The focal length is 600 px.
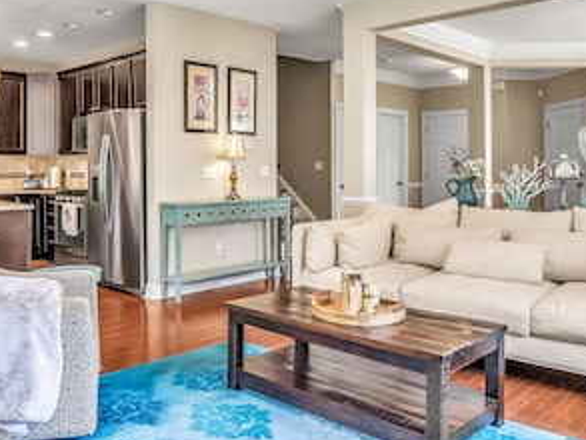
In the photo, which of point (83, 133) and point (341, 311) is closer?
point (341, 311)

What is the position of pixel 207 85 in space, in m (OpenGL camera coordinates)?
(-0.83, 1.29, -5.58)

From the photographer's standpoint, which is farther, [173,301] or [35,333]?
[173,301]

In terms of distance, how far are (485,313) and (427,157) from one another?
698cm

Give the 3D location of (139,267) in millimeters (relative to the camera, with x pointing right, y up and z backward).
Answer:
(-1421, -421, -5425)

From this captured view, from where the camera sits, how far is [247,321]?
307 centimetres

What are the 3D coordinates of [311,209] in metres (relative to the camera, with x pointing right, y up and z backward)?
(0.21, 0.18, -8.50)

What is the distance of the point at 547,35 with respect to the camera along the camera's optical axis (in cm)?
721

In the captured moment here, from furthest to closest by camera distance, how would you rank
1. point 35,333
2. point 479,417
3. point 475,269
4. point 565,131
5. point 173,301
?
point 565,131
point 173,301
point 475,269
point 479,417
point 35,333

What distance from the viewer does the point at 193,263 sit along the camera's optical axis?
18.6ft

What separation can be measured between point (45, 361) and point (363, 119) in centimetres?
367

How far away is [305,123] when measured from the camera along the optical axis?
8.38 m

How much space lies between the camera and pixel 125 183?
5.46 metres

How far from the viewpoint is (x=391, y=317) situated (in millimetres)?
2876

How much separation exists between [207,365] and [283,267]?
2.85 metres

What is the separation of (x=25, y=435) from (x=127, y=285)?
3.19 meters

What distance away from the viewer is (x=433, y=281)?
3.92 meters

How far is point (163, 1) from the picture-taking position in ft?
16.6

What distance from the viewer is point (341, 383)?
3.08 metres

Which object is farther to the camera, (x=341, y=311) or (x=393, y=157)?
(x=393, y=157)

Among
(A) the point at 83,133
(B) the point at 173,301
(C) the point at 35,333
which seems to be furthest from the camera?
(A) the point at 83,133

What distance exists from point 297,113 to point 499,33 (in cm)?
275

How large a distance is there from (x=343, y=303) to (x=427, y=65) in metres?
6.57
